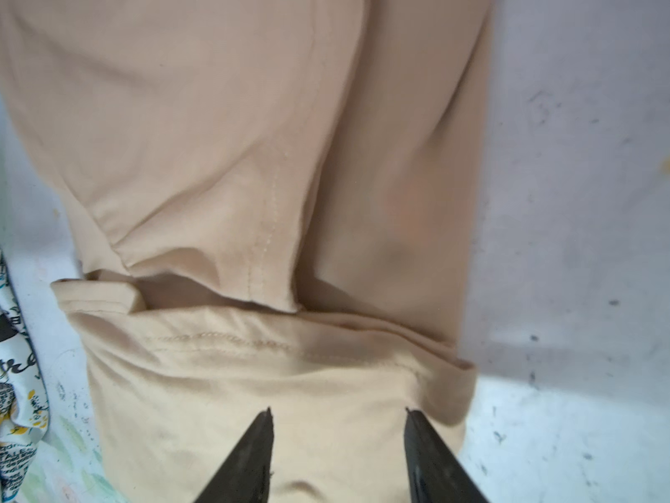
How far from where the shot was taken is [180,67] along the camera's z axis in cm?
11.9

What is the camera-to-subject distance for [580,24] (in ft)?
0.242

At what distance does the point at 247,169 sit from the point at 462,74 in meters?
0.075

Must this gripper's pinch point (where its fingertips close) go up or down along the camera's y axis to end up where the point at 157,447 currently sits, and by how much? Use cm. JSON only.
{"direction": "down", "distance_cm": 5.9}

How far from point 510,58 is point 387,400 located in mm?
113

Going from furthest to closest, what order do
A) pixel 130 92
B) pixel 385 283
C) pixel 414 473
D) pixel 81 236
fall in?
pixel 81 236, pixel 130 92, pixel 385 283, pixel 414 473

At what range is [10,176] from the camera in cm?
20.5

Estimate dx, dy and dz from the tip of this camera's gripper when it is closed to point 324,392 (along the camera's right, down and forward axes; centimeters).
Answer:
(-0.5, 0.1, 2.5)

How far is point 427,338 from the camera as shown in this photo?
3.92 inches

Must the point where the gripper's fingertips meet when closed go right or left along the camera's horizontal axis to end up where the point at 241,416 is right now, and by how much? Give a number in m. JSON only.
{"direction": "left", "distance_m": 0.046}

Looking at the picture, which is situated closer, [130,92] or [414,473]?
[414,473]

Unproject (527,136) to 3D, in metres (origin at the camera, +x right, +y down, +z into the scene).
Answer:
(0.056, -0.031, 0.082)

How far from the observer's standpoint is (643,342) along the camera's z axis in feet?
0.263

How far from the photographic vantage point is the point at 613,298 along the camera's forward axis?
0.081 meters

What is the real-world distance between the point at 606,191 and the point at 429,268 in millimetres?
52

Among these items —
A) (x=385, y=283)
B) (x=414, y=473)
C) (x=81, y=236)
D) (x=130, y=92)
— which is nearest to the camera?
(x=414, y=473)

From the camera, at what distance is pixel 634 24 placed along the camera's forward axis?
7.0 centimetres

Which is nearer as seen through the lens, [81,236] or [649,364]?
[649,364]

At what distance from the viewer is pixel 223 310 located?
4.74 inches

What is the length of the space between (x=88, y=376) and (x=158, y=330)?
0.354 ft

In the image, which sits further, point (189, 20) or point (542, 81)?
point (189, 20)

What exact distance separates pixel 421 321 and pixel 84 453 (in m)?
0.361

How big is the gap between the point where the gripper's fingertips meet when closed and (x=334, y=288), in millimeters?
44

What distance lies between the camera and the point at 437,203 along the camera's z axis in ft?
0.306

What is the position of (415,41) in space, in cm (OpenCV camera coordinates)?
(2.4, -5.8, 8.5)

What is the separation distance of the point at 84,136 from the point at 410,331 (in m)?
0.178

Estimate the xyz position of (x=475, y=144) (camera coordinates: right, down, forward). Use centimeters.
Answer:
(4.3, -3.0, 8.7)
